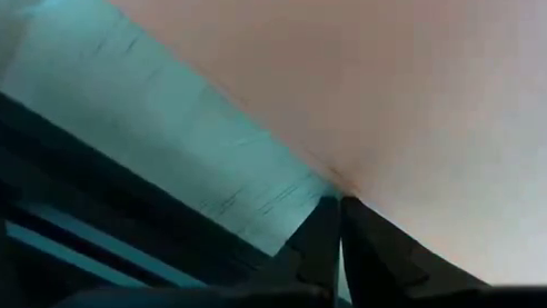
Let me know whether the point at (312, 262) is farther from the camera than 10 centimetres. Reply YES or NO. NO
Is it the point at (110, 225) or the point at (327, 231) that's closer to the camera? point at (327, 231)
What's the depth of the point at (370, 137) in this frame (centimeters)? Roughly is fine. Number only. 10
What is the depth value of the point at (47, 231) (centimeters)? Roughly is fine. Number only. 10
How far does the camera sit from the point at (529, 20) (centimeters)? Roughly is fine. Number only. 8
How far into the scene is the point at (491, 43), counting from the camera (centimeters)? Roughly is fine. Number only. 9
